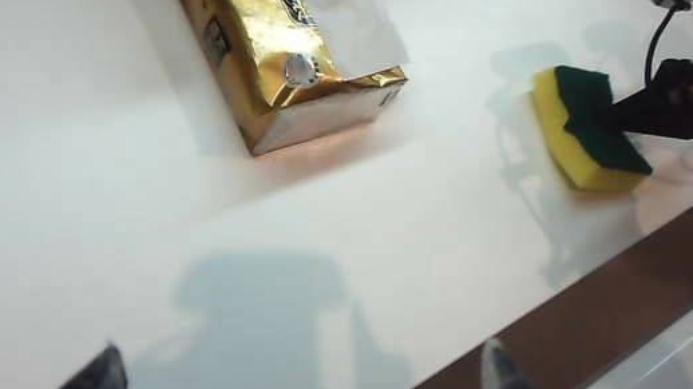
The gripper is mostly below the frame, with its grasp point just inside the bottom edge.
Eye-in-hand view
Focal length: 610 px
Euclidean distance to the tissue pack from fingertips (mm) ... 262
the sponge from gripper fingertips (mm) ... 427
